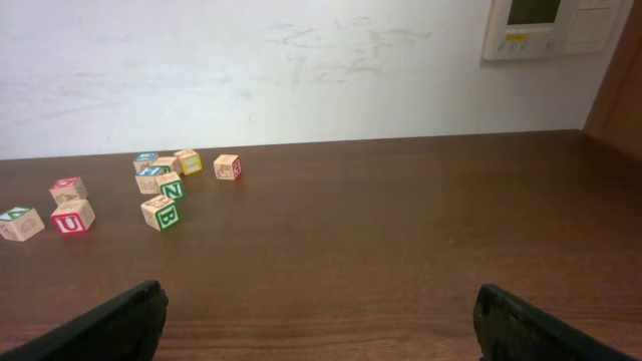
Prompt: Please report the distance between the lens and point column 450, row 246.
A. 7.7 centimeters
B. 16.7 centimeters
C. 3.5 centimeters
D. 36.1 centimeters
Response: D

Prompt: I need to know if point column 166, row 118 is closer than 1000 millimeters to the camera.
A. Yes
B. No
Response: A

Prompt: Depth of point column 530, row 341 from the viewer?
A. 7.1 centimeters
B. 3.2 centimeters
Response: A

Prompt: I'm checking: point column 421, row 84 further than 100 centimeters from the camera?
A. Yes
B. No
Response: B

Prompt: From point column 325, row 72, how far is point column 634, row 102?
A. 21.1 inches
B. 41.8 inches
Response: A

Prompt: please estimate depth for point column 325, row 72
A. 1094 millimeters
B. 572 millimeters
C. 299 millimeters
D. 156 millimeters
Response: B

